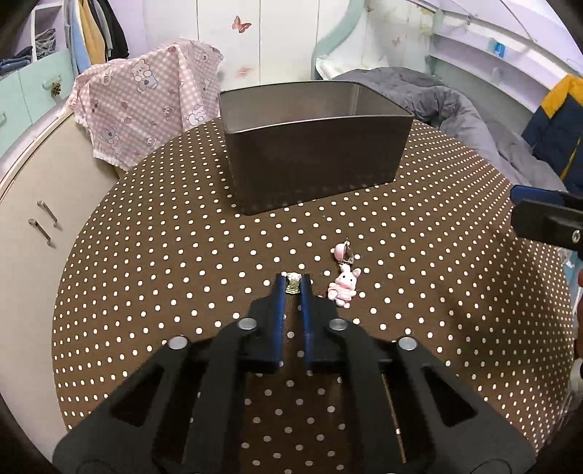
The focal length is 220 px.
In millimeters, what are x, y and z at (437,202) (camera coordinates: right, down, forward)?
(133, -21, 176)

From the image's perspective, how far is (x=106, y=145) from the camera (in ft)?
2.074

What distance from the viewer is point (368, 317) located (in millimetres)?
114

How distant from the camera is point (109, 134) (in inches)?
24.37

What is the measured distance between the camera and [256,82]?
1.310 meters

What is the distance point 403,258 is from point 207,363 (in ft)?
0.433

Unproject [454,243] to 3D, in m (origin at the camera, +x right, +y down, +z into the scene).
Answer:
(0.131, 0.014, 0.147)

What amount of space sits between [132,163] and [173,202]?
843mm

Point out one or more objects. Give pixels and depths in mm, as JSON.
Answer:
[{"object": "charm", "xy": [292, 283], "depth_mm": 125}, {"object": "bunny", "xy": [343, 287], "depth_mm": 123}]

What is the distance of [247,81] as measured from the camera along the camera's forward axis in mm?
1282

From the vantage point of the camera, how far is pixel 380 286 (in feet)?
0.418

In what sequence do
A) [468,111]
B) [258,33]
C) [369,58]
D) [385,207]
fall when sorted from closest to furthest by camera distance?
[385,207] → [468,111] → [258,33] → [369,58]

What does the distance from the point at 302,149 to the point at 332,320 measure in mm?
100

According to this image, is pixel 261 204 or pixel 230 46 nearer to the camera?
pixel 261 204

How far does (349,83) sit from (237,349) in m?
0.239

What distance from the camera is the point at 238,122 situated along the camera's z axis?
191 millimetres

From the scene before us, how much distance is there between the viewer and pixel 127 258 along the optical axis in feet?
0.444

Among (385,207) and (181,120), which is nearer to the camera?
(385,207)
